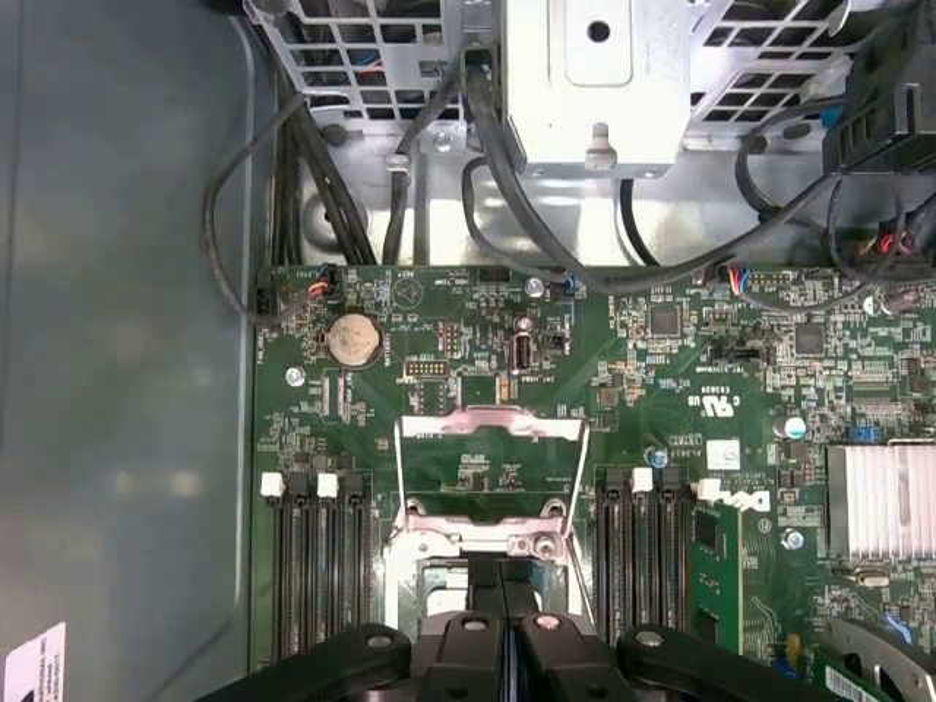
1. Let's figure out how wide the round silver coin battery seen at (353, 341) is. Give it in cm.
The round silver coin battery seen at (353, 341) measures 2.2 cm across.
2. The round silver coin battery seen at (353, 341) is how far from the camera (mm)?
The distance from the camera to the round silver coin battery seen at (353, 341) is 224 mm.
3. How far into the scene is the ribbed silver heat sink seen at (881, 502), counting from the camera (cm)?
Looking through the camera, the ribbed silver heat sink seen at (881, 502) is about 21.6 cm away.
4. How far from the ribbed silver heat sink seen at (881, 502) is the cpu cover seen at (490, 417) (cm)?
The real-world distance between the cpu cover seen at (490, 417) and the ribbed silver heat sink seen at (881, 502) is approximately 15.0 cm.
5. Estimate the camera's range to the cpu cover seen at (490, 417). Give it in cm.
The z-distance from the camera to the cpu cover seen at (490, 417) is 22.5 cm.
